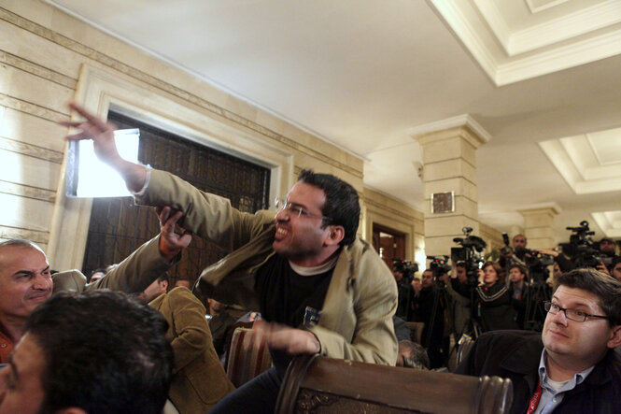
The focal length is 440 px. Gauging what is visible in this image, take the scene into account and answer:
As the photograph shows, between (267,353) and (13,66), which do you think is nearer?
(267,353)

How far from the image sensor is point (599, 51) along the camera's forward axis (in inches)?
166

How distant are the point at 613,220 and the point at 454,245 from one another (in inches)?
364

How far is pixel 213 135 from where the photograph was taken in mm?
4832

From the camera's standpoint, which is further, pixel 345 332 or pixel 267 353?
pixel 267 353

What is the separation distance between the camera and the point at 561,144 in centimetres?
714

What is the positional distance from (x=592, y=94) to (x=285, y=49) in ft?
11.6

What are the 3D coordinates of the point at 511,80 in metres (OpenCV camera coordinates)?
(2.17, -1.36, 4.72)

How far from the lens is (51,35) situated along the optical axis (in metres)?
3.60

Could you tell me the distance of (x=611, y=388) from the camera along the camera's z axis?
4.30 feet

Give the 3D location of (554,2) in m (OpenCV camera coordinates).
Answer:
(2.30, -1.93, 4.12)

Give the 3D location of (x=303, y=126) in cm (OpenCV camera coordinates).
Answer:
(-10, -109, 593)

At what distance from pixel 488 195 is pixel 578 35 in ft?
18.3

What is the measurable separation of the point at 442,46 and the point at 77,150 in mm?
3366

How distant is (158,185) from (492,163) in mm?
7116

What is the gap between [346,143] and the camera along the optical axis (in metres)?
6.49

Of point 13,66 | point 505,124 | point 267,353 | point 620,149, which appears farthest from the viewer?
point 620,149

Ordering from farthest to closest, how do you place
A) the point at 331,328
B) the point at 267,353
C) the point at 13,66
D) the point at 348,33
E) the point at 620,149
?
the point at 620,149 > the point at 348,33 > the point at 13,66 > the point at 267,353 > the point at 331,328

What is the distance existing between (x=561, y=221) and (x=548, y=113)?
6696mm

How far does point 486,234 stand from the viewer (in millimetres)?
12406

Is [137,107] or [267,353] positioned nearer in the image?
[267,353]

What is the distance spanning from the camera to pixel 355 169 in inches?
271

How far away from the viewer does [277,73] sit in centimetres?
471
